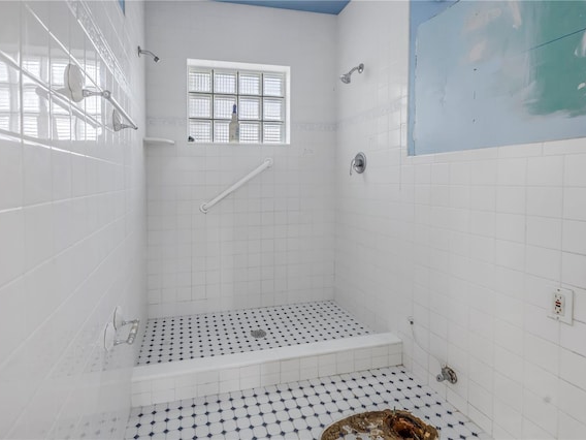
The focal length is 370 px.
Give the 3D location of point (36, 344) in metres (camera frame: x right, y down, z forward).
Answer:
(-0.47, 0.23, 0.68)

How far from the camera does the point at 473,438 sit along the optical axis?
157 centimetres

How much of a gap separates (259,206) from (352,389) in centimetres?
165

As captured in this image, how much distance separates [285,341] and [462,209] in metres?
1.42

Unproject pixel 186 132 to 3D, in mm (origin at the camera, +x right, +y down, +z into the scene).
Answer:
(-845, -691, 2929)

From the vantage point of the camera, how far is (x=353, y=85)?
289 cm

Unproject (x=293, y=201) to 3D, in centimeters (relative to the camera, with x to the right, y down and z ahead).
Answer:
(1, -16, 319)

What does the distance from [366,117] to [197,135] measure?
142 cm

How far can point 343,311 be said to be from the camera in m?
3.06

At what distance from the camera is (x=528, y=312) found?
1.42 meters

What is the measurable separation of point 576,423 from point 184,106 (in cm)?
294

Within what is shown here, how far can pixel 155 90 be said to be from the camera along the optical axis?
9.30ft

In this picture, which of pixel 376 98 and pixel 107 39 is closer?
pixel 107 39

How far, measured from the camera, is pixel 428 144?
2005 mm

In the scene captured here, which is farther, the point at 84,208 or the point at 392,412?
the point at 392,412

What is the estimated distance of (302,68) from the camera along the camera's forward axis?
10.3 feet

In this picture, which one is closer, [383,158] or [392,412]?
[392,412]

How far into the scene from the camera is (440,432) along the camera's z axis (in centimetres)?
162

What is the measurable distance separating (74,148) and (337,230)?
2.53 meters

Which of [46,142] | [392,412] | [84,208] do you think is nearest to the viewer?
[46,142]

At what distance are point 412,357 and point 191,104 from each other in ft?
8.38

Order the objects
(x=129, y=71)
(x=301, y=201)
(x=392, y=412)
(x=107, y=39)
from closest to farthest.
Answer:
(x=107, y=39) → (x=392, y=412) → (x=129, y=71) → (x=301, y=201)

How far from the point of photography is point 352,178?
2.94 meters
